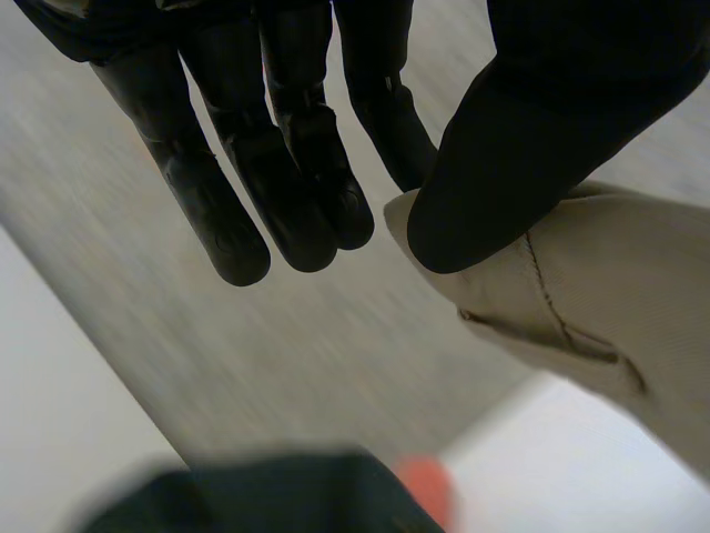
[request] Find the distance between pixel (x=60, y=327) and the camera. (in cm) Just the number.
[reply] 58.6
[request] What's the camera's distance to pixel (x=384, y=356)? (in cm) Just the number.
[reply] 60.1
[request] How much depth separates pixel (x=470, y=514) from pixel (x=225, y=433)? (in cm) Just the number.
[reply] 16.3
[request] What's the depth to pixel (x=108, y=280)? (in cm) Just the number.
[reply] 60.0
